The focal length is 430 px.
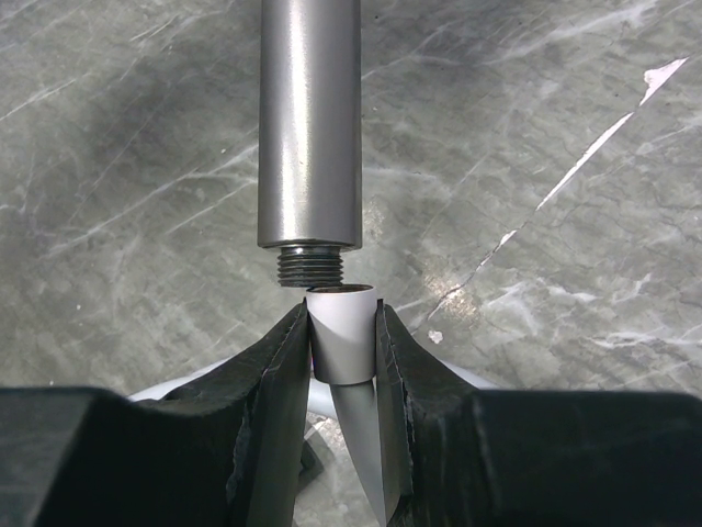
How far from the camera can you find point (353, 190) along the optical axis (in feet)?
0.441

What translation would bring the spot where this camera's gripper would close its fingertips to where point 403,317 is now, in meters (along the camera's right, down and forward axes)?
(0.026, 0.008, 0.053)

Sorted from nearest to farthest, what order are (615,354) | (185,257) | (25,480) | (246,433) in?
(25,480) < (246,433) < (615,354) < (185,257)

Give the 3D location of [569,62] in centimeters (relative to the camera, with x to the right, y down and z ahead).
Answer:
(10.6, -10.1, 21.6)

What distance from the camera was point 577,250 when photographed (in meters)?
0.190

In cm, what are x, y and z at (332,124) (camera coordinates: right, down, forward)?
(-0.8, -4.1, 13.0)

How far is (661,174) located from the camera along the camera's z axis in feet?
0.622

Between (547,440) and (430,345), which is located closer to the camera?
(547,440)

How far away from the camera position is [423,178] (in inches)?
8.62

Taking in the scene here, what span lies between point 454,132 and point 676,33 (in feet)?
0.372

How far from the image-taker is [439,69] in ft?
0.770

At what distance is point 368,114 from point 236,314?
0.425 ft

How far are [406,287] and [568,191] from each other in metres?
0.087

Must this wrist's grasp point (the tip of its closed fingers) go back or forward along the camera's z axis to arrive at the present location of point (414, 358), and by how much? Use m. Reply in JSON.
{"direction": "back", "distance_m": 0.054}

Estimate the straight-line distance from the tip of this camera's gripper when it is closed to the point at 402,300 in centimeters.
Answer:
6.1

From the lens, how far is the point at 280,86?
0.432ft

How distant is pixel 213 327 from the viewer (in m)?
0.227

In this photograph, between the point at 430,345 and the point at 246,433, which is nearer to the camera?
the point at 246,433

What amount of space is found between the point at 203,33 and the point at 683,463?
33.6 cm

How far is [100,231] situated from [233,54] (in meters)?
0.140

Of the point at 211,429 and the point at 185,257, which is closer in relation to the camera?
the point at 211,429

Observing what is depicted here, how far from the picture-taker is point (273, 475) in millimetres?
81

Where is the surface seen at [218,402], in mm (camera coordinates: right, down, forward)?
(-22, 22, 67)

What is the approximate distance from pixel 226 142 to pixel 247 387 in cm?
21.2

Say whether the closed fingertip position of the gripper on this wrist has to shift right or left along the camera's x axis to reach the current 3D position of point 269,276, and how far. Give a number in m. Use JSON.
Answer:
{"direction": "left", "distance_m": 0.042}

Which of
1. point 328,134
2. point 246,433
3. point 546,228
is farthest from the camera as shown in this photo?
point 546,228

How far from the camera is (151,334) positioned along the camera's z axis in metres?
0.235
